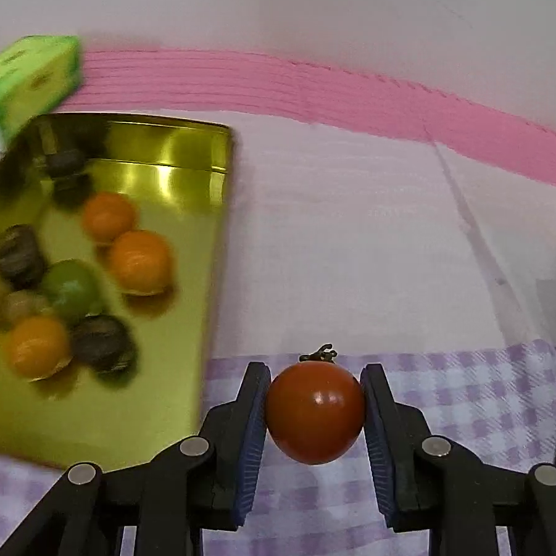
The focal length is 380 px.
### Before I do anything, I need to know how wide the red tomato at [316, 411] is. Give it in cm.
3.0cm.

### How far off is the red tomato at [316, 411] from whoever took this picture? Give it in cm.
9.7cm.

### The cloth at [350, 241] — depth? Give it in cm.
28.8cm.

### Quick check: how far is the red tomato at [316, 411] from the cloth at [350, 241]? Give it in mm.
203mm.

